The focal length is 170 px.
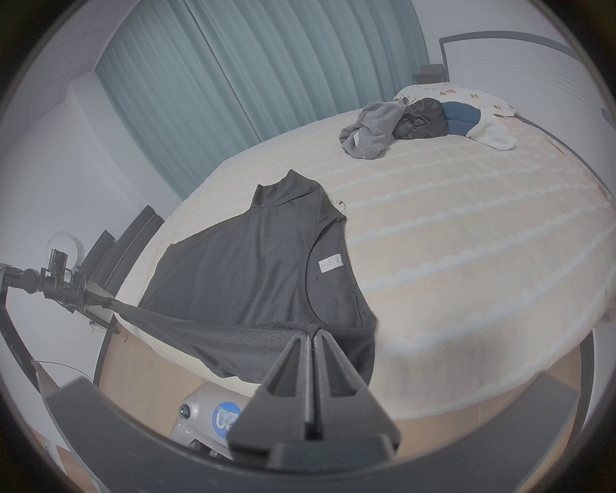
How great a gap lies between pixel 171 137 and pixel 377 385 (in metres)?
2.471

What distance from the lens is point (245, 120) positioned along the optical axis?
1260 mm

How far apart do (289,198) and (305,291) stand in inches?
9.36

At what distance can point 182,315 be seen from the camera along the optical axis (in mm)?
263

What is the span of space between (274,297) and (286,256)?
0.071 meters

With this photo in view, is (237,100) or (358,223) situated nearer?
(358,223)

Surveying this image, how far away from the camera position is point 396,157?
35.6 centimetres

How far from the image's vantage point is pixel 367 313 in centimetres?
16.8

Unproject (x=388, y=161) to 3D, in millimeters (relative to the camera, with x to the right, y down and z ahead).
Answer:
(196, -207, 357)

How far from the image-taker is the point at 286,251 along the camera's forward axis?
27.3cm

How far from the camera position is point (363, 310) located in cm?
17.2

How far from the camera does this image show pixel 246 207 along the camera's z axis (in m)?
0.452

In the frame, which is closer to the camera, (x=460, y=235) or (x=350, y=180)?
(x=460, y=235)

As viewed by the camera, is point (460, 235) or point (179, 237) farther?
point (179, 237)

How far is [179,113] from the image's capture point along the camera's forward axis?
1.155 metres

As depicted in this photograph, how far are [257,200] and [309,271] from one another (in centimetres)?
27.5

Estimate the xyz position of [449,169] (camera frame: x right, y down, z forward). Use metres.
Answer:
(0.295, -0.159, 0.261)

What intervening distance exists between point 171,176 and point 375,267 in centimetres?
270.3

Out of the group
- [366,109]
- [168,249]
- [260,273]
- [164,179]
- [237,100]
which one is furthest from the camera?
[164,179]

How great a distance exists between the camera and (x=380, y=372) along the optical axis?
12.9 cm

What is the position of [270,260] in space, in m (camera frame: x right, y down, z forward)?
(-0.063, 0.023, 0.274)

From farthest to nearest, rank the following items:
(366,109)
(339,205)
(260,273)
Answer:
1. (366,109)
2. (339,205)
3. (260,273)

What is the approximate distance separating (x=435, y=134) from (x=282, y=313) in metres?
0.601
